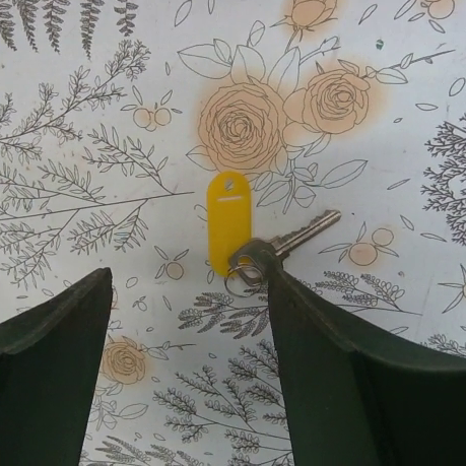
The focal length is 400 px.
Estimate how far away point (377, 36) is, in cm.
15.8
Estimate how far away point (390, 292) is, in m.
0.176
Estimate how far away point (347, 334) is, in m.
0.085
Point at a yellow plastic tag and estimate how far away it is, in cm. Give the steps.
Location: (228, 191)
Edge pixels: (227, 171), (230, 256)
Span in pixels = √((230 − 227)² + (256 − 171)²) = 85 px
True span ≈ 4.0 cm
Distance from the camera = focal length × true span / span in pixels = 400 × 4.0 / 85 = 18.8 cm
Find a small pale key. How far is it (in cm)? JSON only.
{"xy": [265, 253], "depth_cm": 18.6}
